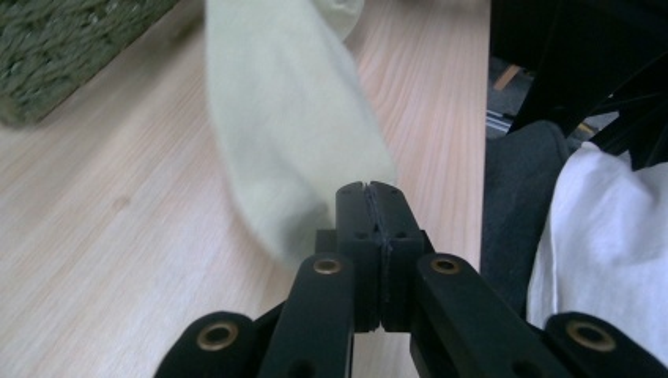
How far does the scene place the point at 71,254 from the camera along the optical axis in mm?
119

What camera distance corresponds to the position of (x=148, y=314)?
0.12 metres

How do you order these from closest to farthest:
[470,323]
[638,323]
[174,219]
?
1. [470,323]
2. [174,219]
3. [638,323]

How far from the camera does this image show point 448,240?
0.16 m

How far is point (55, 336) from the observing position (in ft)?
0.35

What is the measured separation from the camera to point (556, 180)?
0.880 ft

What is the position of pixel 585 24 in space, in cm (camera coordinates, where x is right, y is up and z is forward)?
(22.6, 14.7, 30.3)

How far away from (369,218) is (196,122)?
0.11 meters

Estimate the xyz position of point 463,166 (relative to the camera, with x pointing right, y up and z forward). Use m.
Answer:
(0.071, 0.012, 0.185)

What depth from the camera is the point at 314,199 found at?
11.3cm

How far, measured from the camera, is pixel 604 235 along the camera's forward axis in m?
0.22

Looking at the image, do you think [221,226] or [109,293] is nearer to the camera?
[109,293]

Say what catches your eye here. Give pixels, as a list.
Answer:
- fabric (292, 134)

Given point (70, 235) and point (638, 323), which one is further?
point (638, 323)

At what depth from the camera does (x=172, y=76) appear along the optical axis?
173 mm

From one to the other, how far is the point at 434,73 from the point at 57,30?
0.653ft

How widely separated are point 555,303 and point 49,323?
24.6 centimetres

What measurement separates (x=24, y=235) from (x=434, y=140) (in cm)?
18.5
